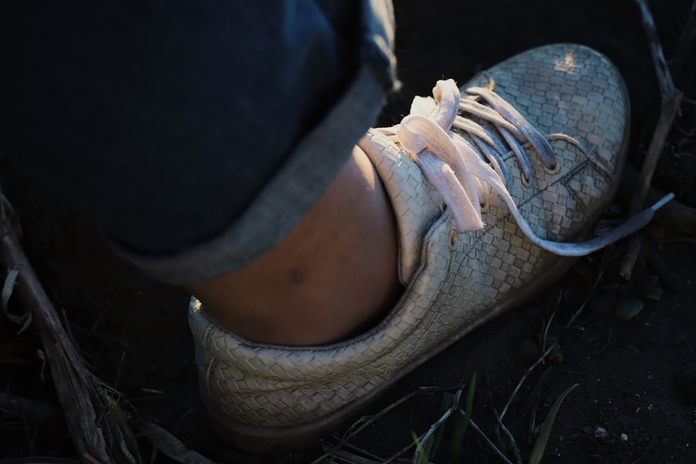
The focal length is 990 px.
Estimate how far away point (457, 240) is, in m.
0.468
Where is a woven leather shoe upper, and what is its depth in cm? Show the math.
Position in the image: (440, 253)
Edge pixels: (227, 430), (624, 93)
Size in the image = √((624 - 227)² + (430 - 93)²) = 521 px
True size ≈ 25.2 cm
Depth = focal length · true size / size in the image = 990 · 25.2 / 521 = 47.9 cm
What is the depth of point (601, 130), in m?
0.541
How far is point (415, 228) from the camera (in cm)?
45.2
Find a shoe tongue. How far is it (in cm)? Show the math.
Position in the image: (404, 197)
Edge pixels: (377, 129), (412, 275)
Size in the image = √((412 - 377)² + (275 - 129)²) = 150 px
True size ≈ 6.9 cm
Depth = focal length · true size / size in the image = 990 · 6.9 / 150 = 45.5 cm
